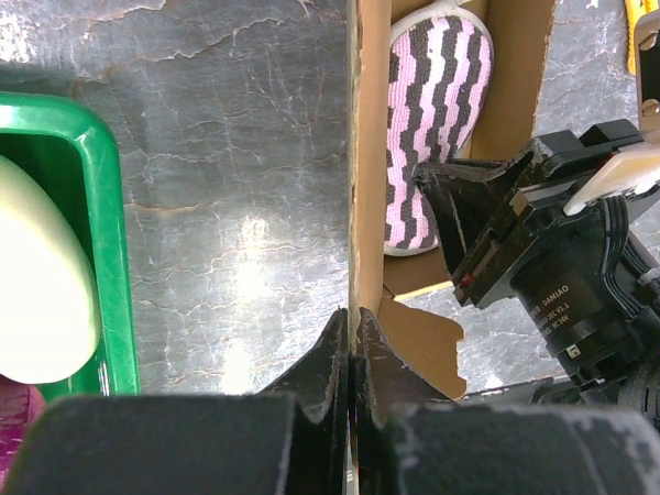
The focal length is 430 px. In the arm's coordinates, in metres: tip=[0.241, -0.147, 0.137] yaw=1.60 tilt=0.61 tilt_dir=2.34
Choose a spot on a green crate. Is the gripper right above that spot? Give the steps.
Green crate: at (52, 121)
Where the gripper would land: (253, 210)
Offset right in the picture ~ -0.076 m
Offset up in the picture ~ 0.064 m
Picture right, in the arm's axes = (cos(yaw), sin(yaw)) = (cos(1.60), sin(1.60)) = (-0.029, 1.000)
Picture up, in the arm's axes = (-sin(yaw), cos(yaw)) = (-1.000, -0.029)
Move = offset right * picture right + offset up * picture up = -0.076 * (-0.029, 1.000) + 0.064 * (-1.000, -0.029) = (-0.062, -0.078) m
Target = tip + move = (0.241, -0.147) + (-0.062, -0.078) = (0.179, -0.225) m
Length of the move = sqrt((-0.062)**2 + (-0.078)**2) = 0.100 m
Lined up (within 0.02 m)? 0.100 >= 0.02, so no
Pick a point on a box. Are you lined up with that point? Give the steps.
Box: at (514, 123)
Where the gripper would land: (253, 210)
Offset right in the picture ~ 0.153 m
Offset up in the picture ~ 0.043 m
Picture right, in the arm's axes = (cos(yaw), sin(yaw)) = (cos(1.60), sin(1.60)) = (-0.029, 1.000)
Picture up, in the arm's axes = (-sin(yaw), cos(yaw)) = (-1.000, -0.029)
Move = offset right * picture right + offset up * picture up = 0.153 * (-0.029, 1.000) + 0.043 * (-1.000, -0.029) = (-0.047, 0.152) m
Target = tip + move = (0.241, -0.147) + (-0.047, 0.152) = (0.194, 0.005) m
Length of the move = sqrt((-0.047)**2 + 0.152**2) = 0.159 m
Lined up (within 0.02 m)? 0.159 >= 0.02, so no
